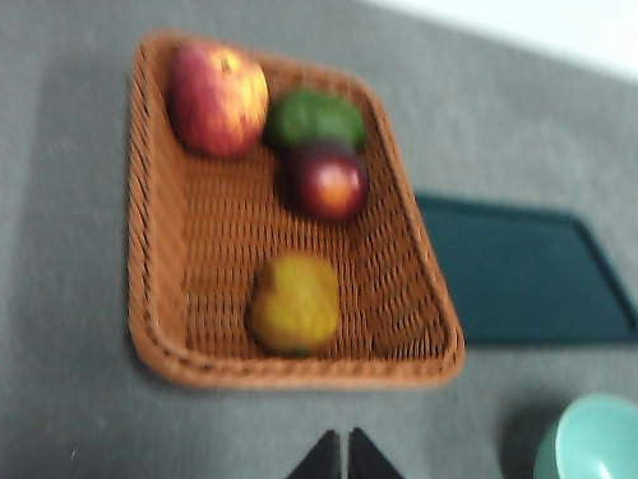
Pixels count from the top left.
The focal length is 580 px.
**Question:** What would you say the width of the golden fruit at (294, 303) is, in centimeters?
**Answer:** Approx. 5.3cm.

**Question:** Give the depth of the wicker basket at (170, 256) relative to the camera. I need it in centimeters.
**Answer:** Approx. 35.0cm.

